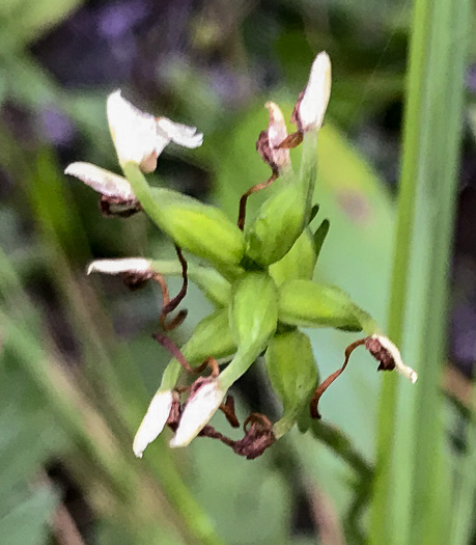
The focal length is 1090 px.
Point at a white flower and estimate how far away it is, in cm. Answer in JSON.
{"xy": [144, 133], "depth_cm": 10.5}
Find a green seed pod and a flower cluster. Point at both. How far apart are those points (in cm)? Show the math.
Green seed pod: pixel (190, 222), depth ≈ 10.3 cm
Flower cluster: pixel (233, 276), depth ≈ 10.6 cm
Difference across the image ≈ 0.7 cm
Depth difference = 10.6 - 10.3 = 0.3 cm
Distance = √(difference across the image² + depth difference²) = √(0.7² + 0.3²) = 0.8 cm
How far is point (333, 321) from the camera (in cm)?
10.4
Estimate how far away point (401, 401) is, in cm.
12.7
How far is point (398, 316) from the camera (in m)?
0.123
